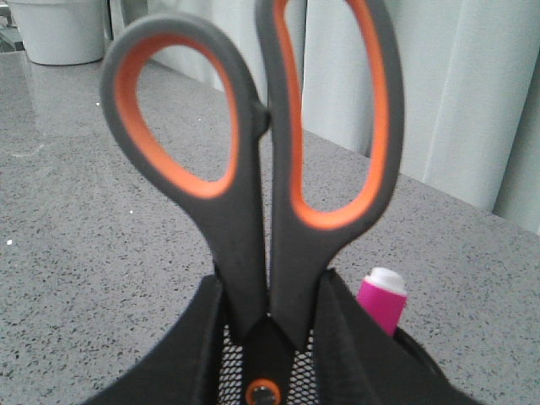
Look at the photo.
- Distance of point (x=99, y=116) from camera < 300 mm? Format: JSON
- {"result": false}
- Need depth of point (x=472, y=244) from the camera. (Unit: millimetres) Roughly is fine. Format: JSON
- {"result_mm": 349}
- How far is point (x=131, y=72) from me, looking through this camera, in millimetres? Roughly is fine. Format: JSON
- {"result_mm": 103}
